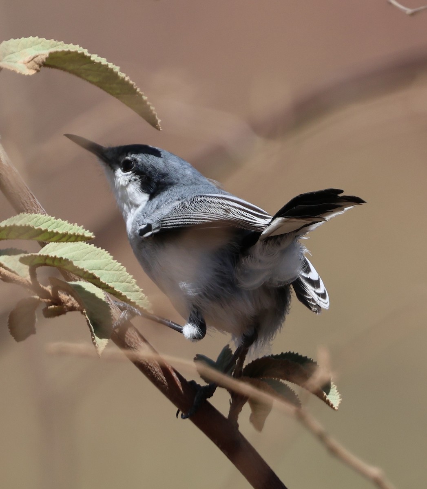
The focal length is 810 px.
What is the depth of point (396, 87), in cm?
28.8
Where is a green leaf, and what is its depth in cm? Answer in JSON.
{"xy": [90, 269], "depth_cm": 22.0}
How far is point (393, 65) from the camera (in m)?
0.29
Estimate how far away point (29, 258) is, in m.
0.22
